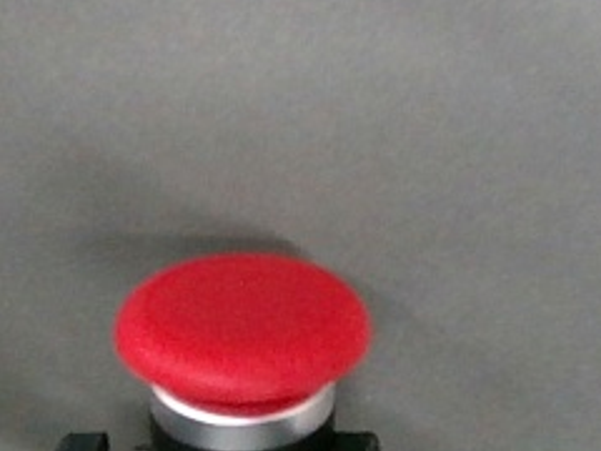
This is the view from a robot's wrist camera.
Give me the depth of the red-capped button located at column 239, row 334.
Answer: about 14 centimeters
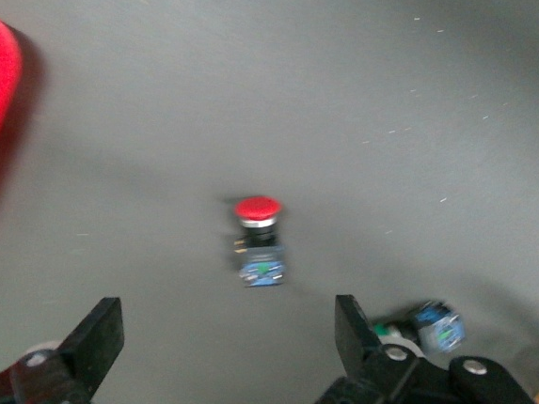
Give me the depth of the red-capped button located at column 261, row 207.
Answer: about 33 centimeters
